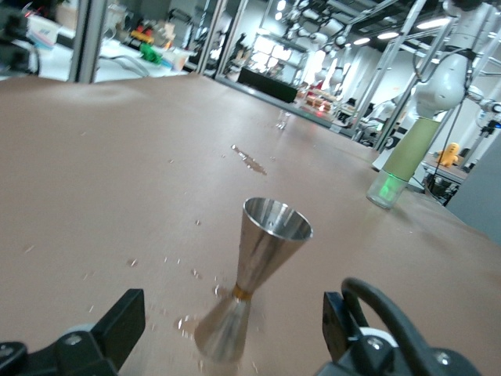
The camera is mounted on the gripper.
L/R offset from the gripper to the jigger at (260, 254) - right 0.6 inches
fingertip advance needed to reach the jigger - 0.8 inches
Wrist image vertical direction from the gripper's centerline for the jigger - up
